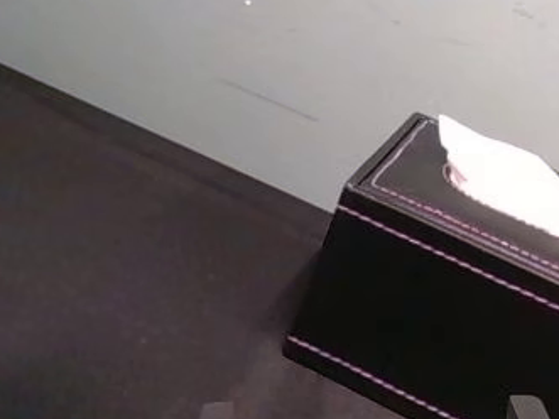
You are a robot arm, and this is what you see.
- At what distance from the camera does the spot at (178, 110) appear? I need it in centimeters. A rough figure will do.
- Roughly 77 cm.
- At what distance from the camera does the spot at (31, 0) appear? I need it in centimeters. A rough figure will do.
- Roughly 79 cm.
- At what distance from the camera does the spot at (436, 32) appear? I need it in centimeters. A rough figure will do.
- Roughly 62 cm.
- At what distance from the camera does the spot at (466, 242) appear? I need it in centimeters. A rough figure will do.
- Roughly 25 cm.
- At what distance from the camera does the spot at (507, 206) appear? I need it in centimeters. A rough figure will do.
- Roughly 29 cm.
